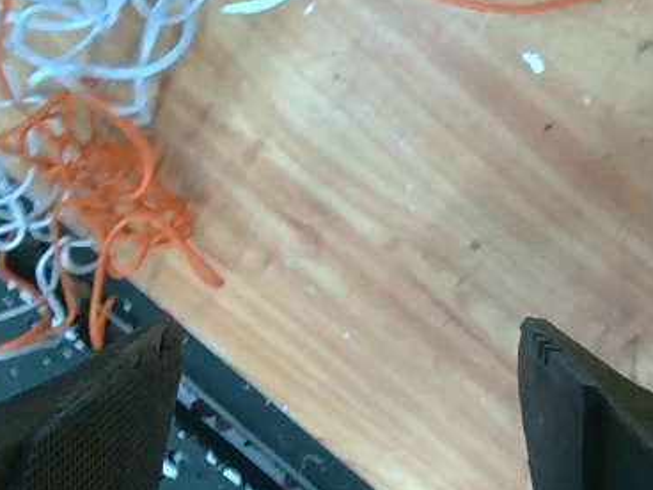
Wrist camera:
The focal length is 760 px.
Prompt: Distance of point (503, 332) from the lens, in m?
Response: About 0.209 metres.

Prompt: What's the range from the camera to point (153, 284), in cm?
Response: About 25.9 centimetres.

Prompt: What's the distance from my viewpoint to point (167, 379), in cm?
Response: About 13.9 centimetres.

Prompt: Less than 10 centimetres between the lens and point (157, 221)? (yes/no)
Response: No.

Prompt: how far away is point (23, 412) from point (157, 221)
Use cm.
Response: About 14.5 centimetres.

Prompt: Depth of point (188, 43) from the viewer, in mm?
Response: About 221 millimetres.

